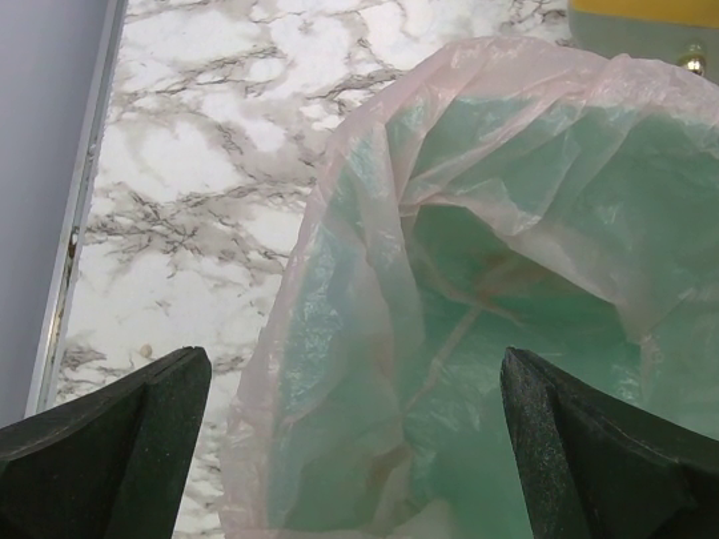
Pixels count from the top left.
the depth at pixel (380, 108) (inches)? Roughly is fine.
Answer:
8 in
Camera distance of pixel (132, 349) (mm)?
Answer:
460 mm
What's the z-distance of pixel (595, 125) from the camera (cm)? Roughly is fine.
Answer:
20 cm
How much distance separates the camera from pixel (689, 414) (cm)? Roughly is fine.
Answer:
27 cm
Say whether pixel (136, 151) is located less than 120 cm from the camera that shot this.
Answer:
Yep
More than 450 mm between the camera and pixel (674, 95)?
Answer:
Nope
